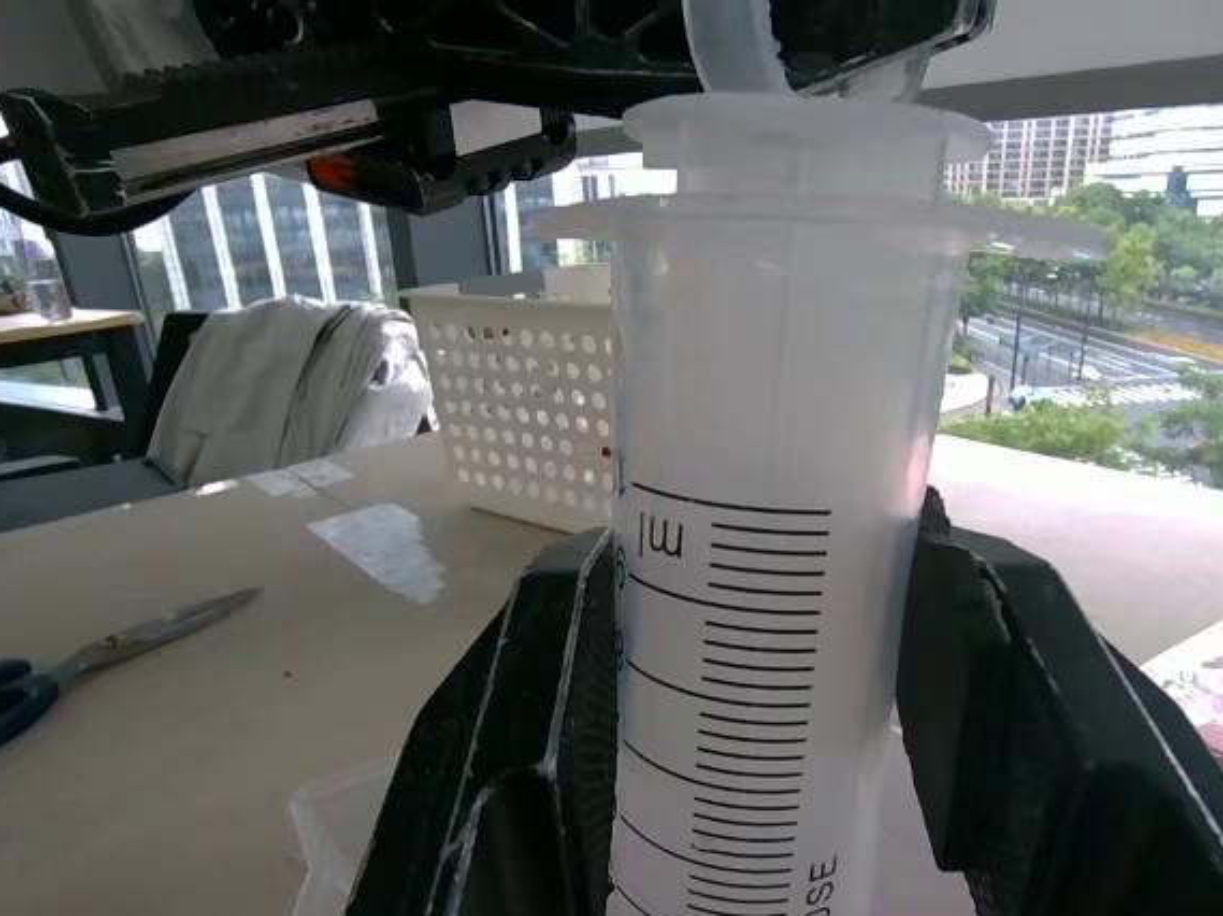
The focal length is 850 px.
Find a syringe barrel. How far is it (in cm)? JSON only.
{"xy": [785, 349], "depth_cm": 7.9}
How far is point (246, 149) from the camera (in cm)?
9.6
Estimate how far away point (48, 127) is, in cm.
8.0
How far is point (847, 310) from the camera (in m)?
0.078
